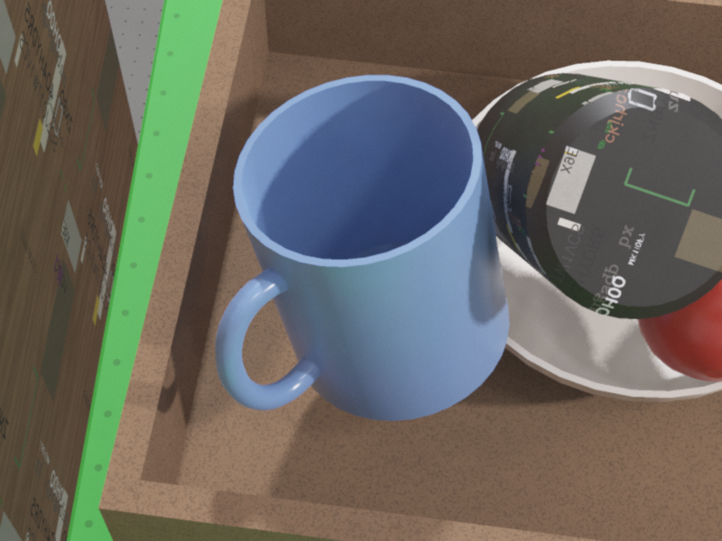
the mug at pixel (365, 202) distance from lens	578 mm
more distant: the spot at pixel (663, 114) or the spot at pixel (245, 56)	the spot at pixel (245, 56)
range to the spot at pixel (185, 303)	577 mm
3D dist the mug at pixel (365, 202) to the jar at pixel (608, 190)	132 mm
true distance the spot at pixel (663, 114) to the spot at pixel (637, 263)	53 mm
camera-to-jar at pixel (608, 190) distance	477 mm
